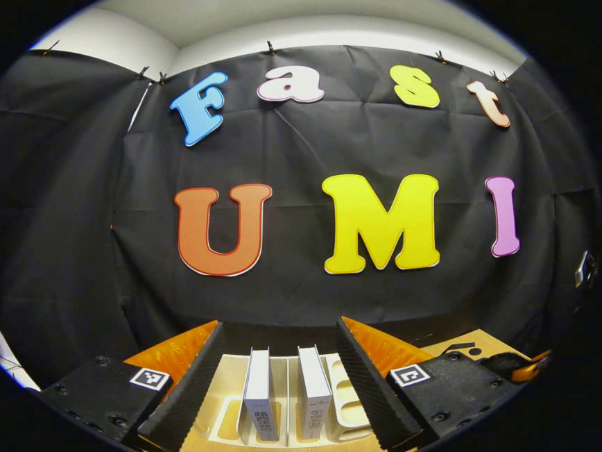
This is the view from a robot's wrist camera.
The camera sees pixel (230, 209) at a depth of 26 in.
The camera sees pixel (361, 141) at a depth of 26 in.
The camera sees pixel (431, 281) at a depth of 22 in.
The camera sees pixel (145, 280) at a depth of 24 in.
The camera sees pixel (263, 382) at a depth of 9 in.
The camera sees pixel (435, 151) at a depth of 24 in.
